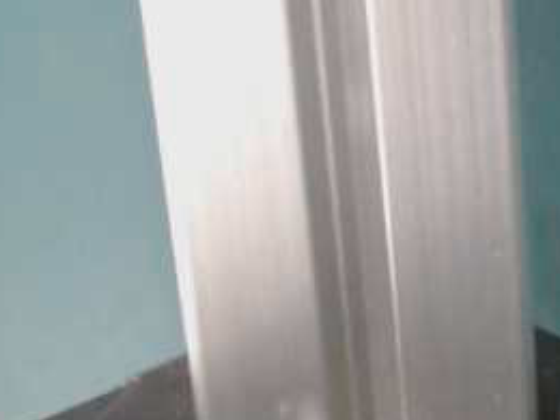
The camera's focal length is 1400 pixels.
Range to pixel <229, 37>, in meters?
Maybe 0.110 meters.
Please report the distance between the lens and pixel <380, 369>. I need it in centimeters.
It's about 11.6 centimeters away.
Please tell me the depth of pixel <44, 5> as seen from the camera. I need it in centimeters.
Maybe 26.8 centimeters.
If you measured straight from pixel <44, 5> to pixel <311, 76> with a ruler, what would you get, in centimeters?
It's about 16.6 centimeters.
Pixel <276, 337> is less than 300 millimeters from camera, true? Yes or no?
Yes.
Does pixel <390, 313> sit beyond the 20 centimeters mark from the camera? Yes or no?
No.
